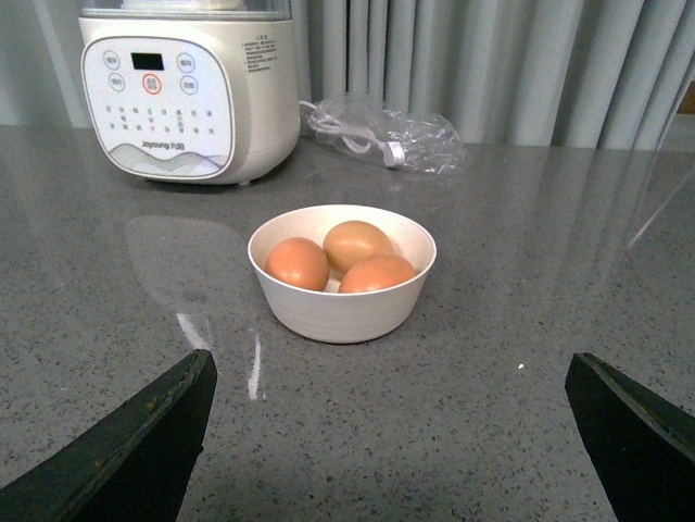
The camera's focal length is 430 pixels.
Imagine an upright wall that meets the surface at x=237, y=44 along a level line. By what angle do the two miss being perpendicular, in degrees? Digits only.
82

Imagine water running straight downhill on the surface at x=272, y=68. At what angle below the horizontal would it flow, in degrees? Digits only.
87

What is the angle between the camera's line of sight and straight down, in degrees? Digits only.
60

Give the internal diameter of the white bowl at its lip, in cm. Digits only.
11

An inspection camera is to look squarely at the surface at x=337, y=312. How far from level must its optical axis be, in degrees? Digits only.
16

